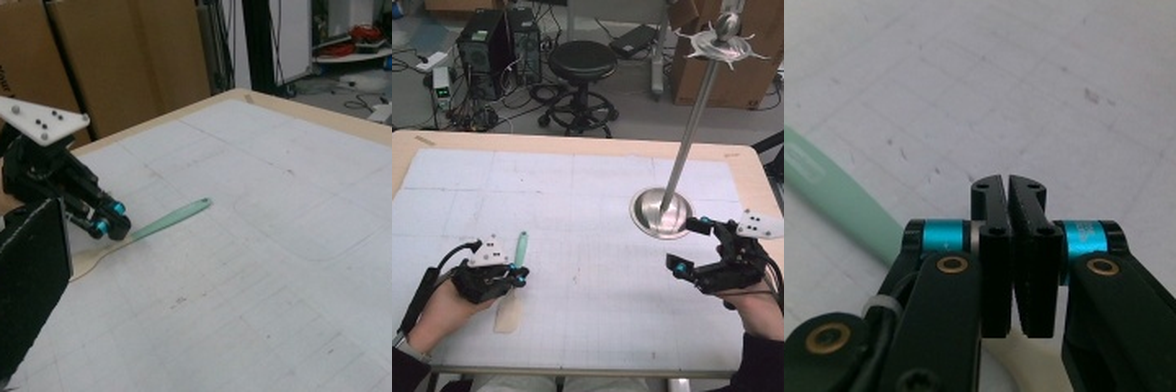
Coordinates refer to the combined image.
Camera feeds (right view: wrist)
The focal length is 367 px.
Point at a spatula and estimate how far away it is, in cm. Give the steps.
Location: (826, 194)
Endpoints: (811, 206), (841, 170)
Apparent size = √((841 - 811)² + (206 - 170)²) = 47 px
Real size ≈ 1.9 cm
Distance from the camera = focal length · real size / apparent size = 367 · 1.9 / 47 = 14.8 cm
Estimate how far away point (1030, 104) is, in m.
0.170
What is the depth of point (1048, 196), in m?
0.145
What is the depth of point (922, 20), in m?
0.202
